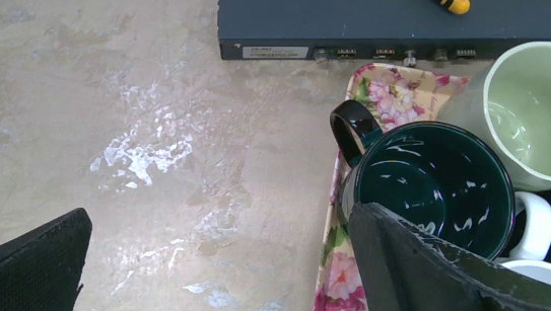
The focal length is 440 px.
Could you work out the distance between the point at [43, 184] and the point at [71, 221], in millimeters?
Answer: Around 225 mm
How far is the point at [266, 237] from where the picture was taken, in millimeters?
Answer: Around 325 mm
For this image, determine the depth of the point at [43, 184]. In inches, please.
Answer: Around 12.7 in
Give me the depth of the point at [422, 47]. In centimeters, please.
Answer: Around 32.7 cm
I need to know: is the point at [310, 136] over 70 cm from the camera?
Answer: No
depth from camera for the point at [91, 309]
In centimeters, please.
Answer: Around 30.7 cm
